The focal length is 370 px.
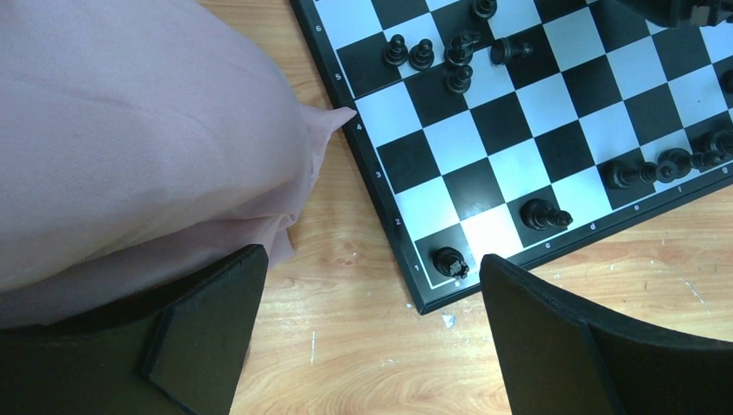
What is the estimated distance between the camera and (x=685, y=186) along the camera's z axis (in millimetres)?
241

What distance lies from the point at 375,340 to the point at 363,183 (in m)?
0.107

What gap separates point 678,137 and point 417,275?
0.627ft

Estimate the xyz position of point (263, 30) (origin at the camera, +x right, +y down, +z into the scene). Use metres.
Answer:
(-0.072, -0.118, 0.243)

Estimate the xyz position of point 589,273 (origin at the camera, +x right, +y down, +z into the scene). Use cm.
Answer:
(15.0, 4.3, 25.8)

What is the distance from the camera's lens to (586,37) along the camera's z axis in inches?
9.19

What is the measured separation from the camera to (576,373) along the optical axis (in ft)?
0.256

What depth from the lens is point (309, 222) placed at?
249mm

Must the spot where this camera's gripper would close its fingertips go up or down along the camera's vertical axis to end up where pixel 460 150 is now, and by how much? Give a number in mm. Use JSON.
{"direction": "up", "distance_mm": 57}

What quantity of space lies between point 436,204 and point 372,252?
0.179ft

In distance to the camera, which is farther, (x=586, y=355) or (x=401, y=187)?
(x=401, y=187)

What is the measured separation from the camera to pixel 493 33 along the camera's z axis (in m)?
0.231

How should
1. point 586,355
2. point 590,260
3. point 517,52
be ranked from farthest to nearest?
1. point 590,260
2. point 517,52
3. point 586,355

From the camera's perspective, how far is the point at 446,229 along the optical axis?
0.775ft

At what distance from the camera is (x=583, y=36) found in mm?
233

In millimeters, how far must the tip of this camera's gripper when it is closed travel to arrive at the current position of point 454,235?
102

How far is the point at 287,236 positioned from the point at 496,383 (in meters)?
0.177

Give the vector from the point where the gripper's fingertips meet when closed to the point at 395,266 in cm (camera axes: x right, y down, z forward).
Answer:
(1.6, 1.9, 10.4)

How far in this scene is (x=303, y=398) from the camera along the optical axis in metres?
0.254

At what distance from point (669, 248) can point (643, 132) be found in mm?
87

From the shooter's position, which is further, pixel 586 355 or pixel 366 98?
pixel 366 98

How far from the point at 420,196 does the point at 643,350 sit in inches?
7.05

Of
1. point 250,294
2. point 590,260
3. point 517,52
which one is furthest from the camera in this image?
point 590,260

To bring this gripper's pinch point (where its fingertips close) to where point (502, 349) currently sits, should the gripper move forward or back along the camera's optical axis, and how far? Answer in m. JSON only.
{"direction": "back", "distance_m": 0.027}

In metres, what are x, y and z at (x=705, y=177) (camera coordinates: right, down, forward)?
(0.218, -0.022, 0.241)

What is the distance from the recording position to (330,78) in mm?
230
